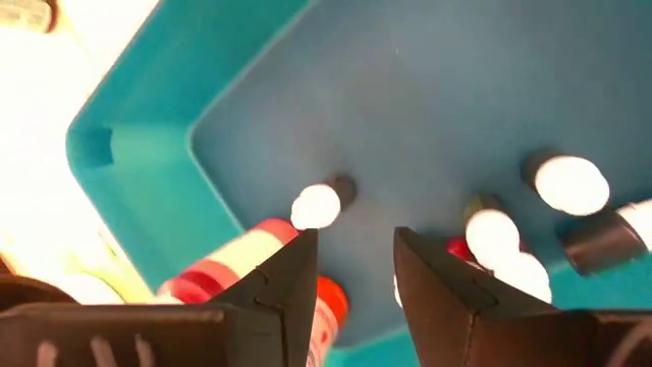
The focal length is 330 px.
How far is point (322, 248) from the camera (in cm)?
18.5
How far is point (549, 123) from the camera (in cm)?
13.2
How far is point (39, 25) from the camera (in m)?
0.218
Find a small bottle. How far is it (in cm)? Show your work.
Location: (609, 241)
Opposite edges: (603, 212), (622, 262)
Size in the image = sqrt((622 - 603)^2 + (262 - 212)^2) = 53 px
Actual size: about 1.9 cm
Depth = focal length * actual size / size in the image = 330 * 1.9 / 53 = 11.8 cm
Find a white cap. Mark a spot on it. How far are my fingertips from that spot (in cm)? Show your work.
Where the fingertips would meet: at (359, 244), depth: about 11.0 cm
White cap: at (572, 184), depth: about 10.2 cm
Ahead = object depth - fingertip depth = 10.2 - 11.0 = -0.8 cm
Right of the fingertips: about 6.6 cm
Down from the fingertips: about -2.0 cm
Total distance = sqrt(ahead^2 + right^2 + down^2) = sqrt((-0.8)^2 + 6.6^2 + (-2.0)^2) = 6.9 cm
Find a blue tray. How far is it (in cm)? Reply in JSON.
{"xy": [261, 96], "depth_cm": 17.6}
